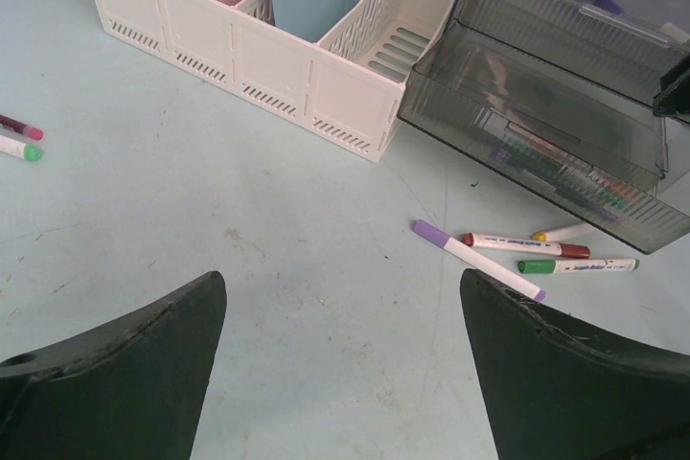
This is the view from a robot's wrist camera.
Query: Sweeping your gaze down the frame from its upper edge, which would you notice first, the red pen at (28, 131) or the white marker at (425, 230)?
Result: The red pen
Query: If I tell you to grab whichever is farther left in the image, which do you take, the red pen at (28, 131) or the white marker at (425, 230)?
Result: The red pen
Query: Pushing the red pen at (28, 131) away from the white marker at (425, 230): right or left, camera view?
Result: Left
